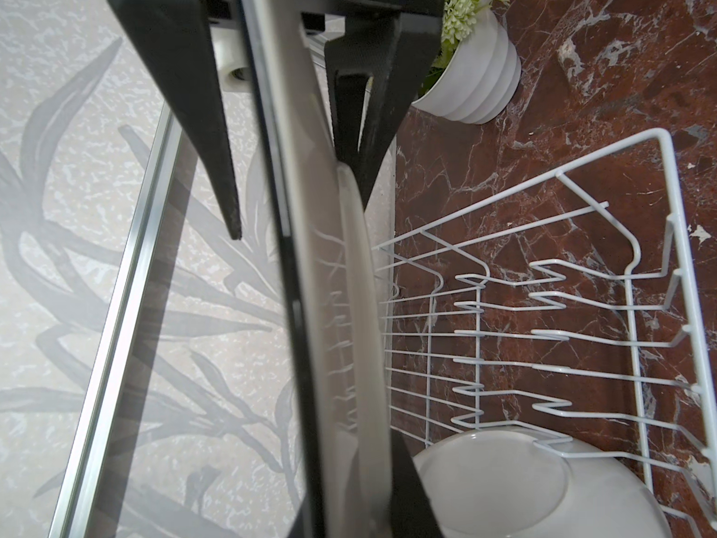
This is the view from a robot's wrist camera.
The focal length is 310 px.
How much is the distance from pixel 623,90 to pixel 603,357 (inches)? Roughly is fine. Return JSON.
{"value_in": 9}
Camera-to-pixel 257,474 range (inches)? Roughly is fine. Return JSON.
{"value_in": 18}
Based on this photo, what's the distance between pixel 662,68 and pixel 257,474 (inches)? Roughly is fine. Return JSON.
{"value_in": 24}
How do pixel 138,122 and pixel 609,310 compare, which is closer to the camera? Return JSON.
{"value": "pixel 609,310"}
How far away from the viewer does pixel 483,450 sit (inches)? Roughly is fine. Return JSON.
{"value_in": 10}
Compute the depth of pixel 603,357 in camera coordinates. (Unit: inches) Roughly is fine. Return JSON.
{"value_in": 10}
